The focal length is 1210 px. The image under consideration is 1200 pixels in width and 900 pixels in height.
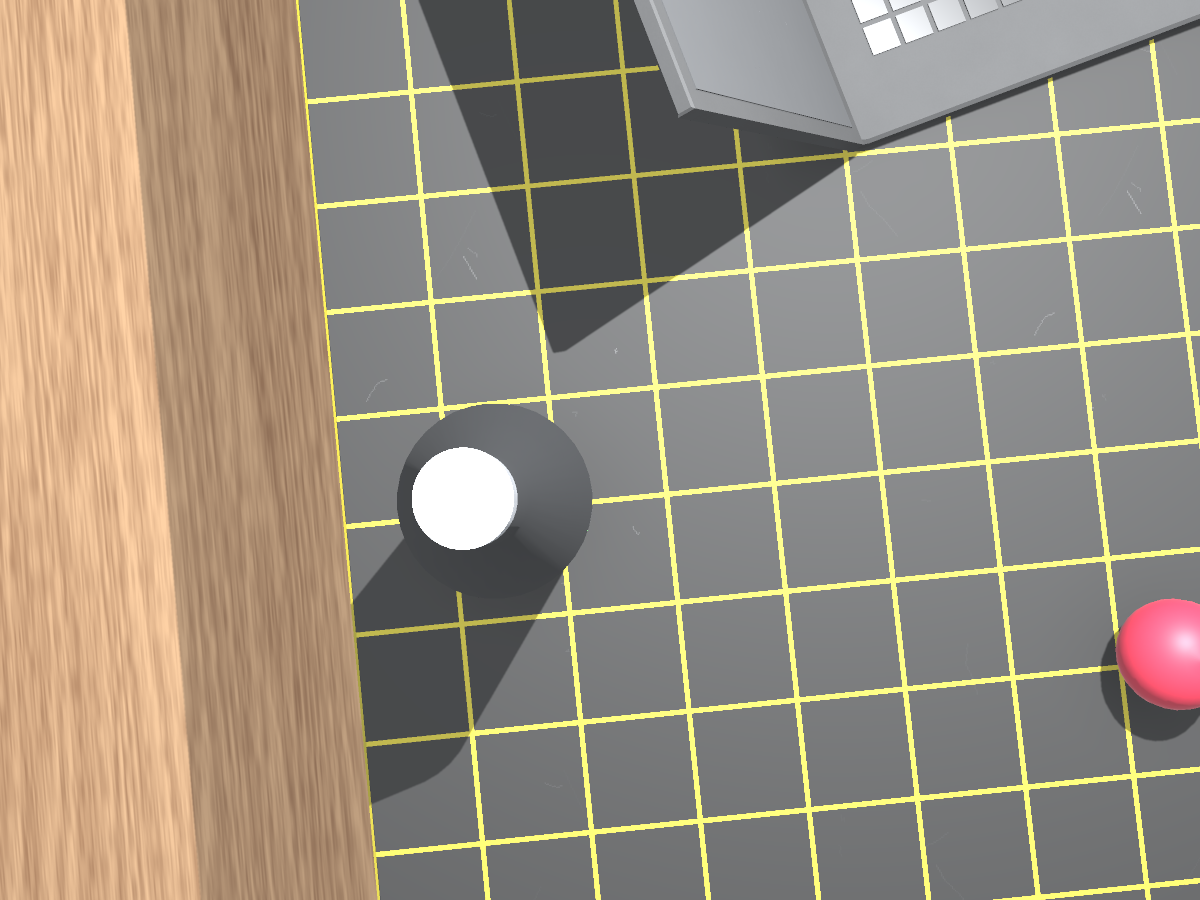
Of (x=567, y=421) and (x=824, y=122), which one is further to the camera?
(x=567, y=421)

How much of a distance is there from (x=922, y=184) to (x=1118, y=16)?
0.138 meters

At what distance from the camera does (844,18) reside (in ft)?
2.154

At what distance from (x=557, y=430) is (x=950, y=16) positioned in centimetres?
36.1

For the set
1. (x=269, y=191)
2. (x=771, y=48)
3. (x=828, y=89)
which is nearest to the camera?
(x=771, y=48)

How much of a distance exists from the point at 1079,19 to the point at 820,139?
7.03 inches

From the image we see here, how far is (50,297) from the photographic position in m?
1.506

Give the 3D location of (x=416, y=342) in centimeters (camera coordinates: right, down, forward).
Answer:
(-10.0, -5.9, 65.9)

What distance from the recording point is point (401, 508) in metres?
0.463

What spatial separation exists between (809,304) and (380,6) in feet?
0.945

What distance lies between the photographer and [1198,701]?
606mm

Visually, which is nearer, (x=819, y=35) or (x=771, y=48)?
(x=771, y=48)

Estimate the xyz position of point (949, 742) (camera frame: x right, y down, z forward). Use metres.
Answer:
(0.188, 0.157, 0.650)

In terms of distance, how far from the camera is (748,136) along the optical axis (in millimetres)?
665

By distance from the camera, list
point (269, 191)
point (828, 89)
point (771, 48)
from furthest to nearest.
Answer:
1. point (269, 191)
2. point (828, 89)
3. point (771, 48)

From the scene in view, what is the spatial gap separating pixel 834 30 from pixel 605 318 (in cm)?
19.9

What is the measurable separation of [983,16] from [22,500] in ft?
4.202

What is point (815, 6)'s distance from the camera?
657 millimetres

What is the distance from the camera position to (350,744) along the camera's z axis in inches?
58.38

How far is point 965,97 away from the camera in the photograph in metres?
0.655

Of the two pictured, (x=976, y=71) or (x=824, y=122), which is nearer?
(x=824, y=122)

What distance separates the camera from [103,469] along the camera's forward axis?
1497 millimetres

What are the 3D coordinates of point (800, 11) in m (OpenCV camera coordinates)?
(0.106, -0.231, 0.638)
